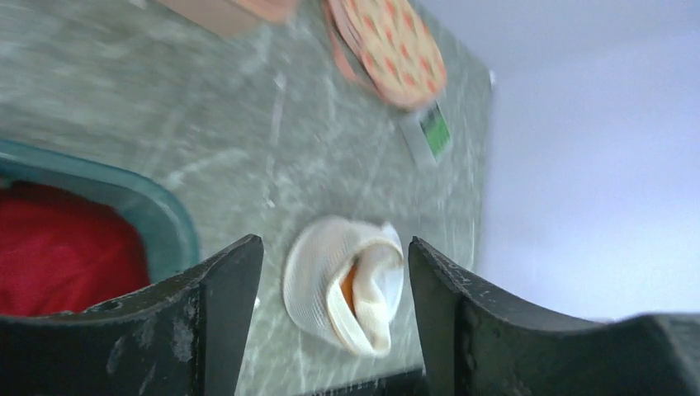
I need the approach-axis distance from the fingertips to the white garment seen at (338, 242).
14.1 cm
